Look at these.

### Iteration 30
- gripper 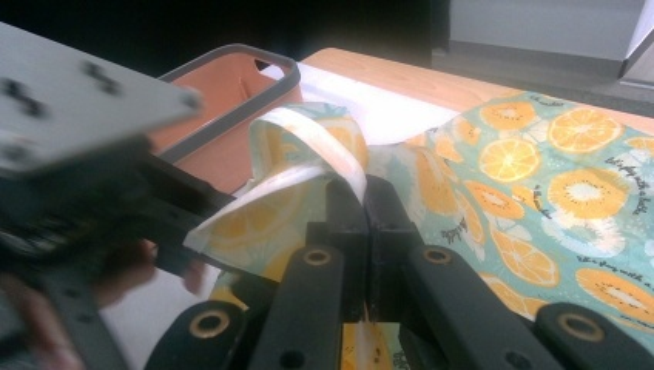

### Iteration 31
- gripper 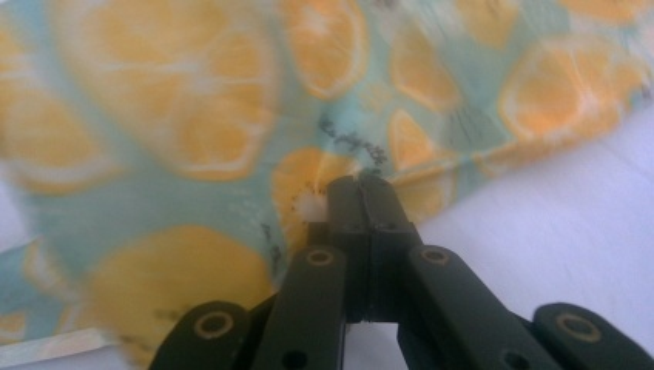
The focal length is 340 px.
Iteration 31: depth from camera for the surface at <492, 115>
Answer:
15.8cm
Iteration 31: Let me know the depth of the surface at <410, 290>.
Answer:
6.8cm
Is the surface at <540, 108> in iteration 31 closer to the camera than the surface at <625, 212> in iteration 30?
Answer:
yes
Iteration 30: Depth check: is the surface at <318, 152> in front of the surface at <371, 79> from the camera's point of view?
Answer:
yes
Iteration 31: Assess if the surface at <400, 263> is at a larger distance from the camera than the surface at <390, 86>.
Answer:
no
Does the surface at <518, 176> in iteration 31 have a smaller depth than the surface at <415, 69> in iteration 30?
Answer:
yes
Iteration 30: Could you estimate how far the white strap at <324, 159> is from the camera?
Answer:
10.2cm
